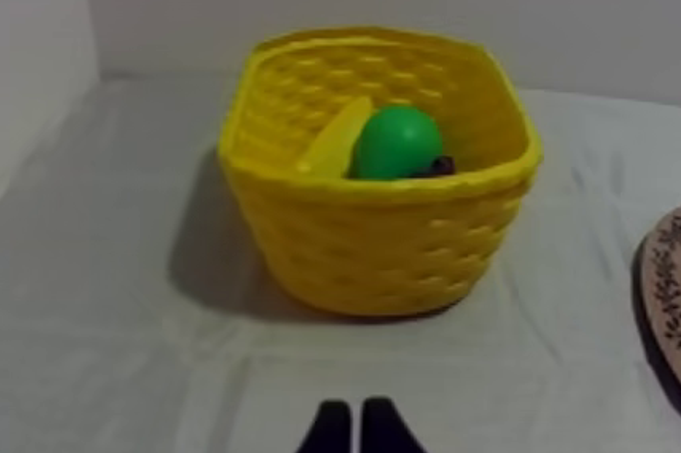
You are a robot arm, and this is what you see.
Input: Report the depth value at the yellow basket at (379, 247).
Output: The camera is 0.324m from the yellow basket at (379, 247).
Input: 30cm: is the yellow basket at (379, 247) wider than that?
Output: No.
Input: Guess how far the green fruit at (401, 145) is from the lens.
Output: It's 0.431m away.
